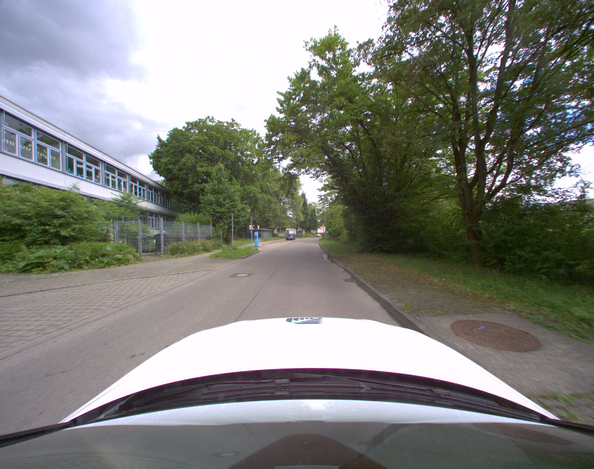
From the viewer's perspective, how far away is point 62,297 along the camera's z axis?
5.53 meters

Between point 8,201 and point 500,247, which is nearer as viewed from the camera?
point 500,247

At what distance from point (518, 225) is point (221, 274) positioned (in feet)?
31.9

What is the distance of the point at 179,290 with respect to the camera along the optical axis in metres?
6.08

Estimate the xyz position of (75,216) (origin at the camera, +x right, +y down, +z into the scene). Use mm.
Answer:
(-9629, -691, 9500)

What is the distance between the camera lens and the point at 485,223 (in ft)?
23.8

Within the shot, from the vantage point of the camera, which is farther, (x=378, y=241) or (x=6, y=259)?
(x=378, y=241)

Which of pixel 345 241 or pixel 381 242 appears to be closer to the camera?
pixel 381 242

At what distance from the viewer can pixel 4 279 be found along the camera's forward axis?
724 centimetres

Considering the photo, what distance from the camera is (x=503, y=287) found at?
4.85m

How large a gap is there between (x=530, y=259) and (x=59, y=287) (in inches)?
535

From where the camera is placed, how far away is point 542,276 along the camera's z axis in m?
5.78

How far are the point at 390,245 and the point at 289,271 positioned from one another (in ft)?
24.0

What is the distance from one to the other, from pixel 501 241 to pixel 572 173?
114 inches

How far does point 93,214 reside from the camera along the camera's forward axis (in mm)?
10705

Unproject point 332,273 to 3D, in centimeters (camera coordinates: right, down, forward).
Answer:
(124, 156, 875)

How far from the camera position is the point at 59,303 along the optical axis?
5.01 meters

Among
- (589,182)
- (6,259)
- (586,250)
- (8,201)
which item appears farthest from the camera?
(8,201)

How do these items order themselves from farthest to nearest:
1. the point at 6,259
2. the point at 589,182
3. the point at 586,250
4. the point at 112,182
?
the point at 112,182
the point at 6,259
the point at 589,182
the point at 586,250

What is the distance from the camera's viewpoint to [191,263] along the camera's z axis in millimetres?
11262

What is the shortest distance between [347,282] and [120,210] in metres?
17.7

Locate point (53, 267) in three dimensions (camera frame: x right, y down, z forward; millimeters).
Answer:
(-9438, 1299, 8487)

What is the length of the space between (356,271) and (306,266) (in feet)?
9.29
